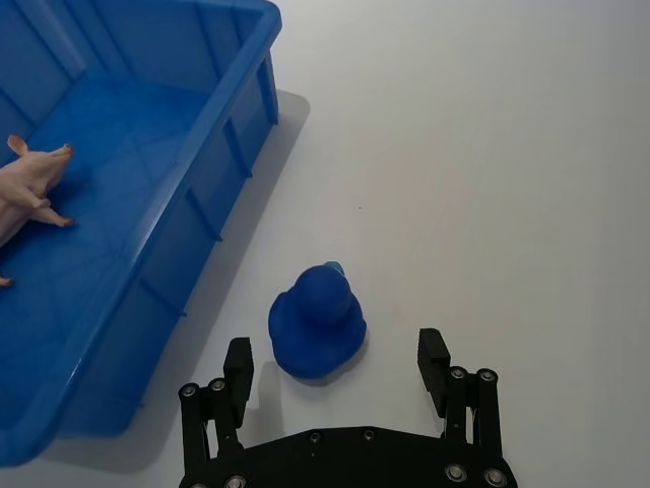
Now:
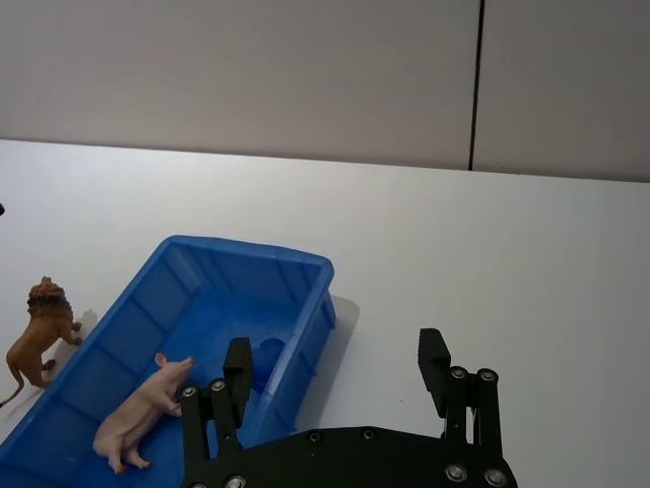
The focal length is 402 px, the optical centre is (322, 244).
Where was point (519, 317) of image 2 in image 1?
[507, 121]
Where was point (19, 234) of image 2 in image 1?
out of view
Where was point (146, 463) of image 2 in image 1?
[5, 280]
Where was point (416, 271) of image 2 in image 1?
[384, 66]
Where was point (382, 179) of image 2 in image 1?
out of view
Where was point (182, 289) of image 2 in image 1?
[54, 65]
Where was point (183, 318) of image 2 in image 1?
[60, 109]
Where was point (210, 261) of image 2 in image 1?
[94, 16]
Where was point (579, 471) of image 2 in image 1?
[566, 278]
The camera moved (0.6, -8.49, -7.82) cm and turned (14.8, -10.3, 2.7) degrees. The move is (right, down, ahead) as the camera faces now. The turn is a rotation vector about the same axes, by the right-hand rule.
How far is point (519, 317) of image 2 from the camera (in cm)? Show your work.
Match in image 1: (507, 121)
Lens distortion: small
With the camera's turn undone = (507, 121) rotated by (-14.8, 10.3, -2.7) degrees = (587, 211)
Disparity in y = 211 - 317 = -106 px
Pixels from centre = 211 - 244 = -33 px
Depth = (focal length * move down - pixels from centre * move ahead) / disparity = (402 * (-8.49) - (-33) * (-7.82)) / (-106) = (-3412.98 - 258.06) / (-106) = -3671.04 / (-106) = 34.6 cm
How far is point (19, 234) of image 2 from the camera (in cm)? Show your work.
Match in image 1: out of view, so can't triangulate
Depth ≈ 57.1 cm
